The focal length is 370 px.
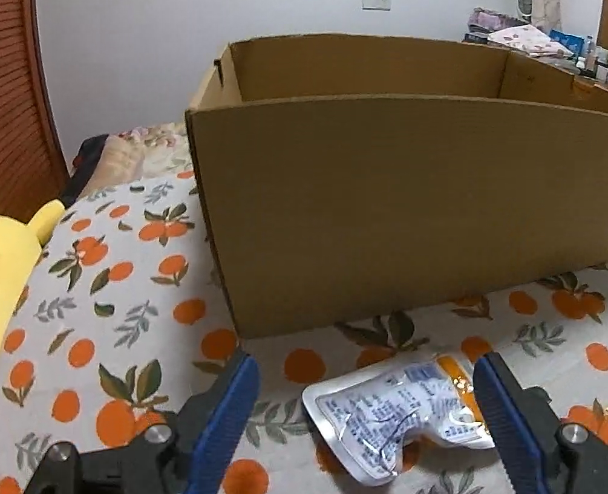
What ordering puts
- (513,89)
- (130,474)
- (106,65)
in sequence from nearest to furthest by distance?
(130,474) < (513,89) < (106,65)

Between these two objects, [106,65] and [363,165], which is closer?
[363,165]

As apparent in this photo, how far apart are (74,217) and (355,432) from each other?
0.322m

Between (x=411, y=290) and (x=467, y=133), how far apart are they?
92 millimetres

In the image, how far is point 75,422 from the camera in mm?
155

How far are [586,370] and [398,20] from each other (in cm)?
220.7

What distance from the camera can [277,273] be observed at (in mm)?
170

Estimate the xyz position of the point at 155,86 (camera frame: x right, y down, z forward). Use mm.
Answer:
(-848, -875, 1803)

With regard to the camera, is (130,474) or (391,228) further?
(391,228)

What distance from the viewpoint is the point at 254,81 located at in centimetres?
32.7

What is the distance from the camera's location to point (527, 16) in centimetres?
169.1

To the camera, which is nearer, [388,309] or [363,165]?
[363,165]

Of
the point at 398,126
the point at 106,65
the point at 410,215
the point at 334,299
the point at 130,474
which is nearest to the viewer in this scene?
the point at 130,474

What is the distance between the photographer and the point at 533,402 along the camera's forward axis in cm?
7.6

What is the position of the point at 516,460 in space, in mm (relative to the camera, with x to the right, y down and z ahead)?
(50, 52, 68)

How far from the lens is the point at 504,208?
0.546ft

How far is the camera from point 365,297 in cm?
19.1

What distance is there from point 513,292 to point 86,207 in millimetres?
382

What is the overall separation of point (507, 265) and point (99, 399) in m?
0.246

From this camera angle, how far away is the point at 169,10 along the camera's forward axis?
5.153 feet

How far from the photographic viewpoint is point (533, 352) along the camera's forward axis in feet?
0.566

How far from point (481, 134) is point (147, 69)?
2070mm

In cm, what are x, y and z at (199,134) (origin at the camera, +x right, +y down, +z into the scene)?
(-3.8, -3.9, 12.5)
